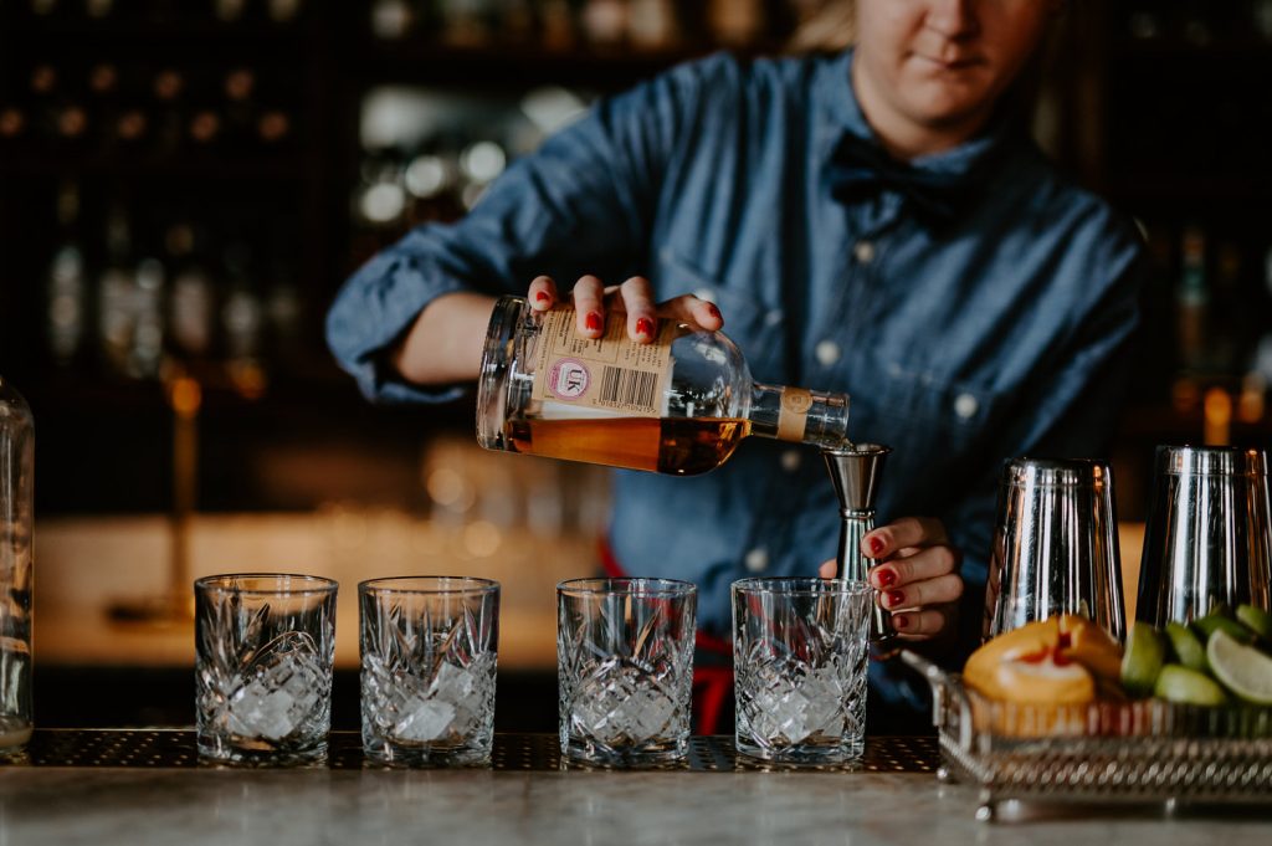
What is the longest measurement of the blurred bottle on shelf @ (66, 281)?
Roughly 0.25m.
how long is the thing, the metal jigger
Roughly 0.12m.
Of the metal jigger and the blurred bottle on shelf @ (66, 281), which has the smaller depth?
The metal jigger.
